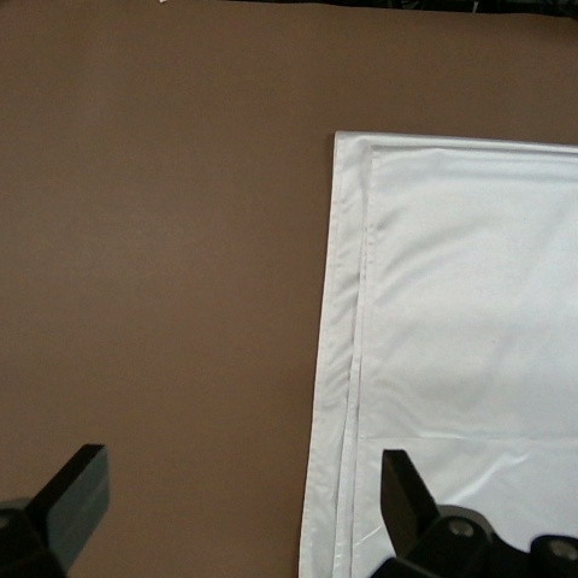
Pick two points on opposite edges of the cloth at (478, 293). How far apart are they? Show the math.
Actual size ~ 45.4 cm
Edge pixels: (478, 141), (478, 509)
Apparent size = 509 - 141 = 368 px
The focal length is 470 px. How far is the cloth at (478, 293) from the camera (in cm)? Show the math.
Distance from the camera = focal length * actual size / apparent size = 470 * 45.4 / 368 = 58.0 cm
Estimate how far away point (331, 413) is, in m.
0.574
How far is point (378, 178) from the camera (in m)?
0.563
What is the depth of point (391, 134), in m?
0.562
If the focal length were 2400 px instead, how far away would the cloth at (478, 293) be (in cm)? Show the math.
Distance from the camera = focal length * actual size / apparent size = 2400 * 45.4 / 368 = 296.1 cm
